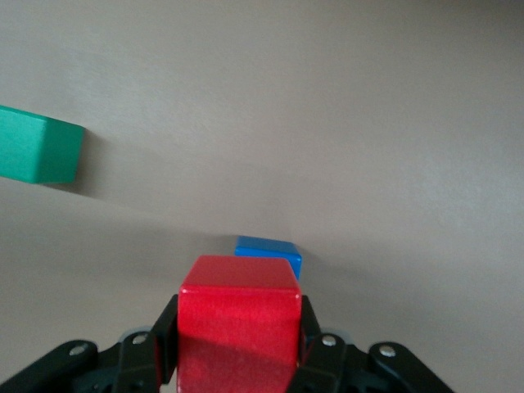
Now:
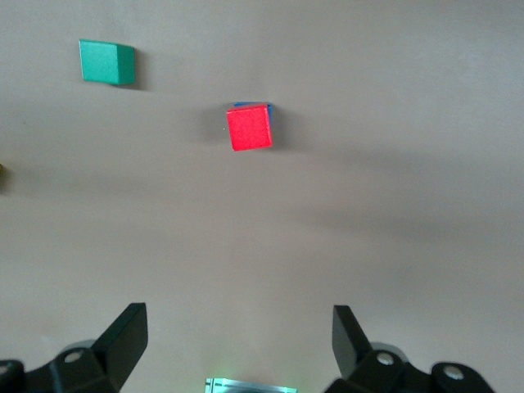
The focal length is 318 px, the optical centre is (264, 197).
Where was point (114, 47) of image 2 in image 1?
[41, 123]
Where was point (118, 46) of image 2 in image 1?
[52, 123]
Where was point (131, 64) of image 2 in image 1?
[73, 153]
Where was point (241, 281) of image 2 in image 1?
out of view
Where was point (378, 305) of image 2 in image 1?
out of view
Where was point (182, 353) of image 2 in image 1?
out of view
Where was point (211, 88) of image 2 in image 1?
[201, 207]
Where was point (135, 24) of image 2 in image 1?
[96, 96]
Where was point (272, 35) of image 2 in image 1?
[310, 143]
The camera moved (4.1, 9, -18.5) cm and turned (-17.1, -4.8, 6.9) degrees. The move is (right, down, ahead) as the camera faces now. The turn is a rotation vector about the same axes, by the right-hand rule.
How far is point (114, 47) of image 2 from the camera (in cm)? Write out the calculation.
Match in image 1: (41, 123)
Lens distortion: small
With the camera's turn undone = (41, 123) rotated by (17.1, 4.8, -6.9) degrees = (44, 49)
Shift in x = 44 - 114 = -70 px
Pixels from centre = 44 - 264 = -220 px
Depth = (focal length · move right - pixels from centre · move ahead) / shift = (318 · 4.1 - (-220) · (-18.5)) / (-70) = (1303.8 - 4070) / (-70) = -2766.2 / (-70) = 39.5 cm
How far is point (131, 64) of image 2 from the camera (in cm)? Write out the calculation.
Match in image 1: (73, 153)
Lens distortion: small
With the camera's turn undone = (73, 153) rotated by (17.1, 4.8, -6.9) degrees = (85, 77)
Shift in x = 85 - 131 = -46 px
Pixels from centre = 85 - 264 = -179 px
Depth = (focal length · move right - pixels from centre · move ahead) / shift = (318 · 4.1 - (-179) · (-18.5)) / (-46) = (1303.8 - 3311.5) / (-46) = -2007.7 / (-46) = 43.6 cm
